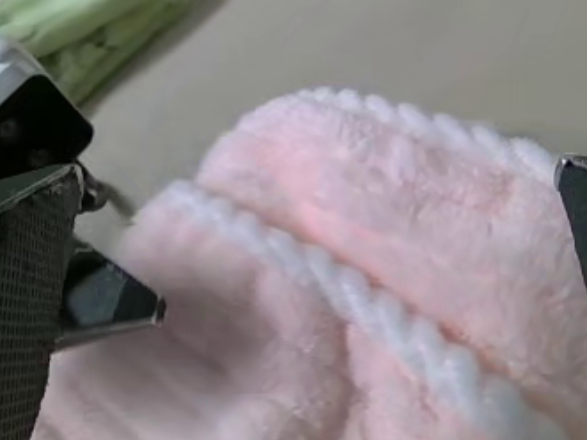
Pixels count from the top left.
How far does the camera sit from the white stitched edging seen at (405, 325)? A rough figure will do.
0.17 m
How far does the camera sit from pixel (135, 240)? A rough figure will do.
0.23 m
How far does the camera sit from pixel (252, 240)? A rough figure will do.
0.21 m
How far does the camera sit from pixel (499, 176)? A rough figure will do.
0.18 m
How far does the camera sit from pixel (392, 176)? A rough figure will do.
0.20 m
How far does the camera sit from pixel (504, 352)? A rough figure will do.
0.16 m
